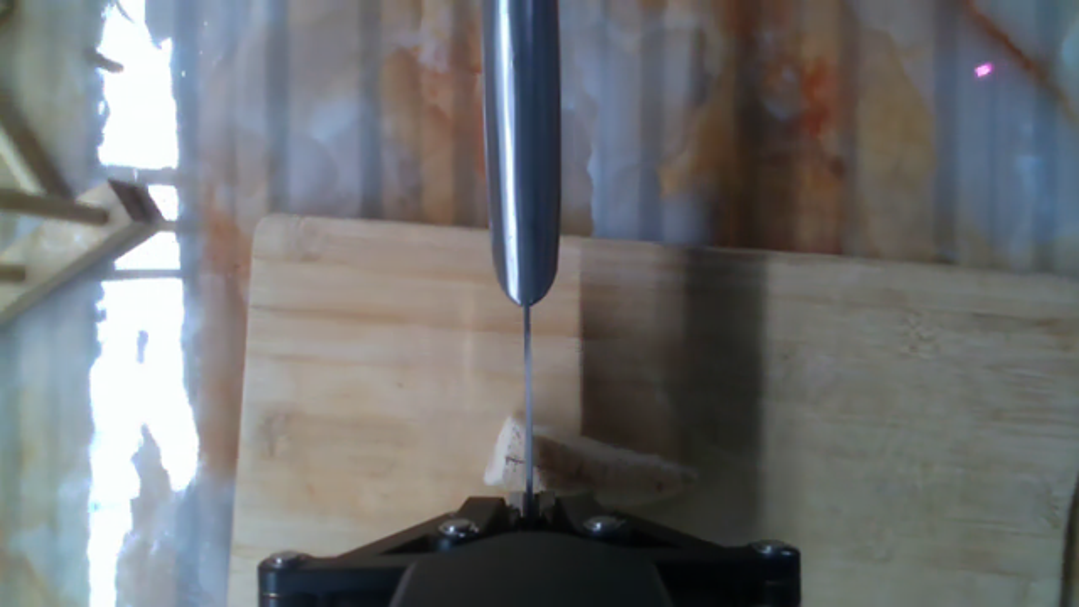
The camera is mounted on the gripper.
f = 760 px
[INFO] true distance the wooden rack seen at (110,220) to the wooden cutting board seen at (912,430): 337 millimeters
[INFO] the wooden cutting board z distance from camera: 301 millimeters
